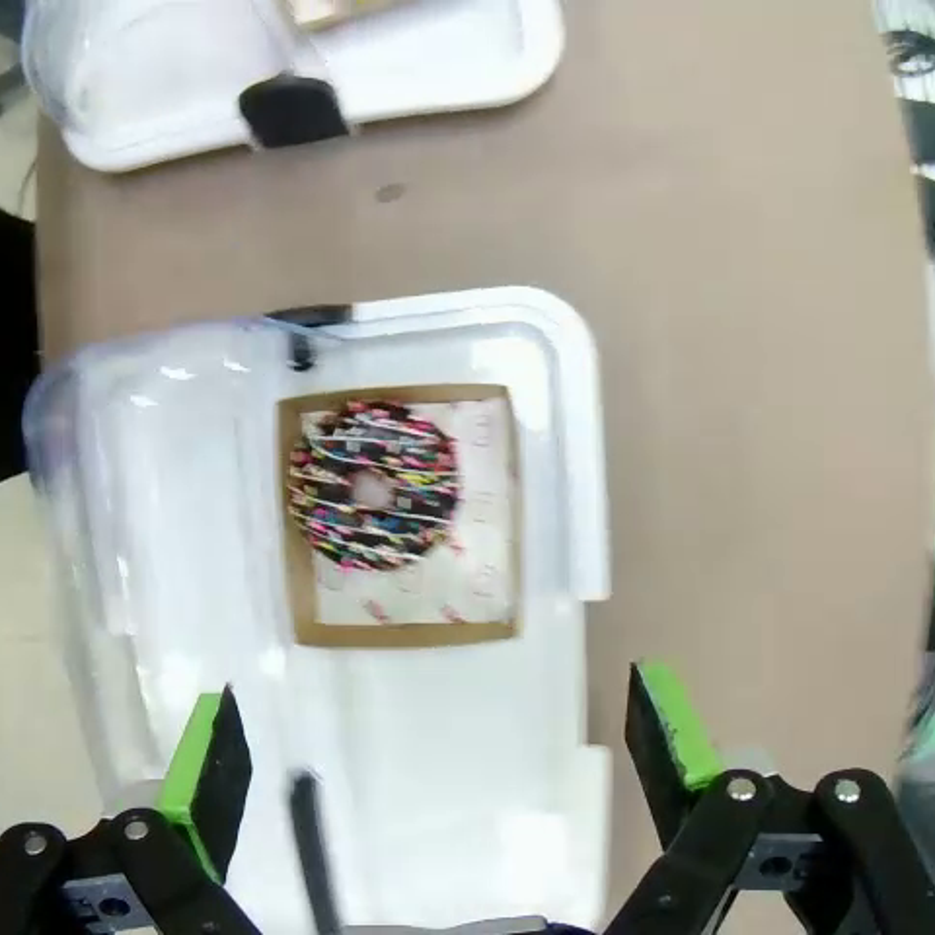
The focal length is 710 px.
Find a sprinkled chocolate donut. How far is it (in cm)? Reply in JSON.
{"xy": [369, 447], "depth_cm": 37.0}
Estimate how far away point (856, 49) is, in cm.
35.2
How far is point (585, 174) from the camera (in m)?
0.38
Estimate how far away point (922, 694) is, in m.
0.52
